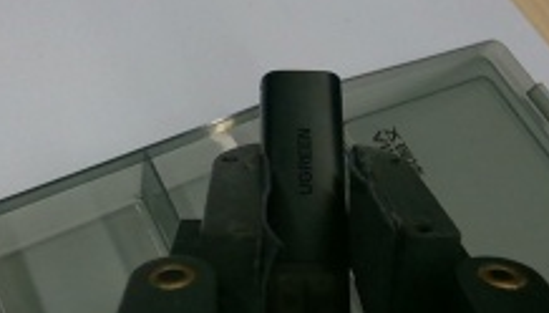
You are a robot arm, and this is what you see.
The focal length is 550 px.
- the small black adapter located at (305, 172) depth (from camera): 9.4 cm
- the spot at pixel (479, 193) depth (from camera): 24.7 cm
- the spot at pixel (79, 256) depth (from camera): 20.1 cm
- the spot at pixel (439, 220) depth (from camera): 7.8 cm
- the spot at pixel (502, 183) depth (from camera): 25.4 cm
- the spot at pixel (462, 112) depth (from camera): 25.9 cm
- the spot at pixel (358, 99) distance from lens: 23.7 cm
